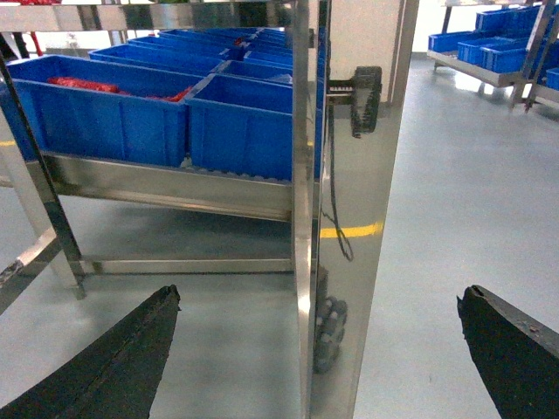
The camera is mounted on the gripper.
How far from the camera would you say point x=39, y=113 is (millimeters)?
796 mm
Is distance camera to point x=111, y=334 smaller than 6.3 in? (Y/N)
Y
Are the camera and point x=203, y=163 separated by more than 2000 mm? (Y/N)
N
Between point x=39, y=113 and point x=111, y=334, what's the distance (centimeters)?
92.7 cm
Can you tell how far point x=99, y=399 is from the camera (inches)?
2.7 in
